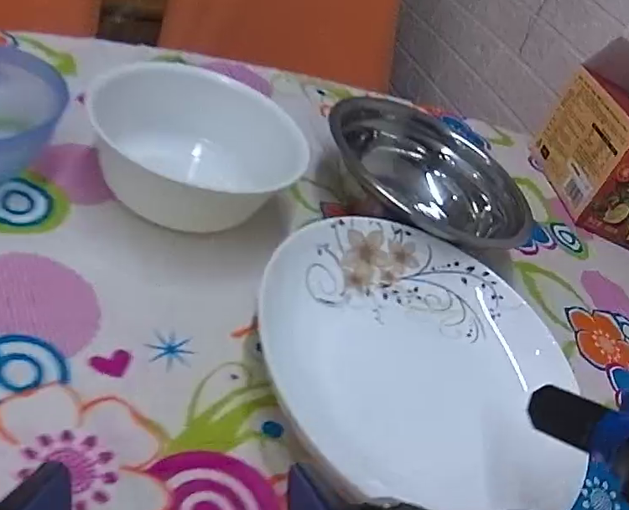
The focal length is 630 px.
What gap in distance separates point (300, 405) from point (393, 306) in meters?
0.10

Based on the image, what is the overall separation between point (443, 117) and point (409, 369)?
0.33 metres

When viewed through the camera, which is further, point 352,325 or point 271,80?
point 271,80

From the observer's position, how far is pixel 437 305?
338mm

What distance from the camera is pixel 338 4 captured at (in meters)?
0.92

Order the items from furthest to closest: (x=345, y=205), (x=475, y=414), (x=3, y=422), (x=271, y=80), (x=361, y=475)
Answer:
(x=271, y=80)
(x=345, y=205)
(x=475, y=414)
(x=361, y=475)
(x=3, y=422)

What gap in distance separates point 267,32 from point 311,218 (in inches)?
24.31

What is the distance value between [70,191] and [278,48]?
26.82 inches

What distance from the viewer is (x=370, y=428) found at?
26.7cm

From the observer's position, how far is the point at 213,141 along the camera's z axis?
35.2 centimetres

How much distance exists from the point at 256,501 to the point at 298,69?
81.8 cm

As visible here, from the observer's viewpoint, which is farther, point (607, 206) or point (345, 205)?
point (607, 206)

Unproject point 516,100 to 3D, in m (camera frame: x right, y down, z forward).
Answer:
(0.319, -0.242, 0.921)

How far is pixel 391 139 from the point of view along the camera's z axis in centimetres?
41.1

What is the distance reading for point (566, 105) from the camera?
22.37 inches

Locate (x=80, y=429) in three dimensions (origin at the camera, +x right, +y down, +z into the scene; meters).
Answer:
(-0.084, 0.063, 0.208)

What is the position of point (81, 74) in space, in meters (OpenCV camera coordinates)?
(-0.149, -0.124, 0.382)

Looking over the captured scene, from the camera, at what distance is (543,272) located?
0.44 metres

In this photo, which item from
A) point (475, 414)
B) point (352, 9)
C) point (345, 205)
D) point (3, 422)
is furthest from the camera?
point (352, 9)

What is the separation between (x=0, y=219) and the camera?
0.26 m

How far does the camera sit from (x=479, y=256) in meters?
0.41

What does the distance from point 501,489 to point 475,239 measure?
0.14 metres
